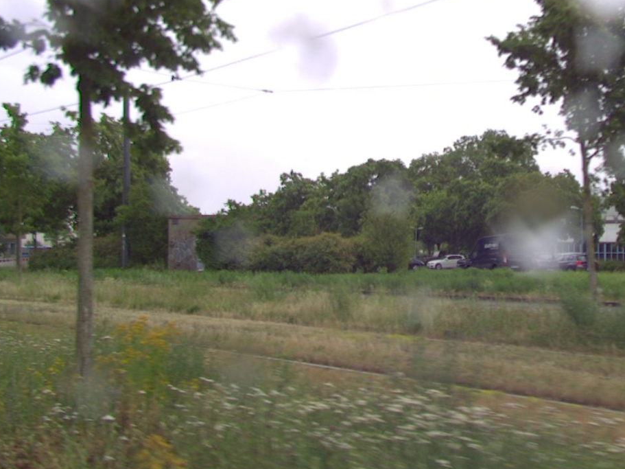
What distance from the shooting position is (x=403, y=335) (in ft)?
38.6

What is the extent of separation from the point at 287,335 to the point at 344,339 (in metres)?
1.80

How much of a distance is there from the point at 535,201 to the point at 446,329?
43.9 meters

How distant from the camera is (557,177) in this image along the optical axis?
54800 millimetres

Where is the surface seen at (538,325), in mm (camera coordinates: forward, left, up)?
(11269, -3870, -1510)

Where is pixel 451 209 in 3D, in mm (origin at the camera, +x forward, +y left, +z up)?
(70465, -14542, 2509)

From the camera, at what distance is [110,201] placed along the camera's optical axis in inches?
1985

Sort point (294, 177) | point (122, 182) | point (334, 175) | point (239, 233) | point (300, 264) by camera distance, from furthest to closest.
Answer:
point (294, 177), point (334, 175), point (122, 182), point (239, 233), point (300, 264)

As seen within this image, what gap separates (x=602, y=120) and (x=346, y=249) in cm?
2113

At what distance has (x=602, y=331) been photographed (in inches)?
417

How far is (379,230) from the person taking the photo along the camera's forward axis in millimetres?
32784

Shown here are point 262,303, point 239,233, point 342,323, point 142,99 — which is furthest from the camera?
point 239,233

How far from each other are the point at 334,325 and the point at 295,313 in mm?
1639

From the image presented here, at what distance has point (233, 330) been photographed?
41.2 ft

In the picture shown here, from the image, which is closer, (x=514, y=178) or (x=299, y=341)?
(x=299, y=341)

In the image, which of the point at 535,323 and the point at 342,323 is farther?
the point at 342,323

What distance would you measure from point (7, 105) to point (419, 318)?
22.5 m

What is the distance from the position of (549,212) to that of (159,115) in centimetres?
5719

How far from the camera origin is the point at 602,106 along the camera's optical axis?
1207cm

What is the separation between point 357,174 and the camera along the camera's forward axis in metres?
47.0

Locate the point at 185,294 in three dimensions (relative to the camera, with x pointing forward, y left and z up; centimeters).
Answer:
(1928, 334, -158)

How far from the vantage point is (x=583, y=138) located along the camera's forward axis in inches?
475

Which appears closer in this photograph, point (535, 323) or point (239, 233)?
point (535, 323)
